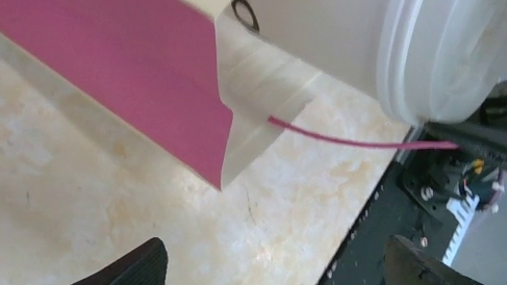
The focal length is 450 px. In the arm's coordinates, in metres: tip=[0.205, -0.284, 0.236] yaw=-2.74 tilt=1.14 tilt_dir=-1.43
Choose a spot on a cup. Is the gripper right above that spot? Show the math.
Cup: pixel (441, 24)
Spot straight below the gripper: (135, 266)
Error right in the image: about 0.034 m
Error up in the image: about 0.067 m
Image right, in the arm's axes = (cos(yaw), sin(yaw)) = (cos(-2.74), sin(-2.74)) = (-0.920, -0.391)
Image up, in the arm's axes = (-sin(yaw), cos(yaw)) = (0.391, -0.920)
Move = error right * image right + error up * image up = 0.034 * (-0.920, -0.391) + 0.067 * (0.391, -0.920) = (-0.005, -0.075) m
New position = tip + move = (0.205, -0.284) + (-0.005, -0.075) = (0.200, -0.359) m
Distance to move = sqrt((-0.005)^2 + (-0.075)^2) = 0.075 m
Lined up (within 0.02 m)? 0.075 >= 0.02, so no
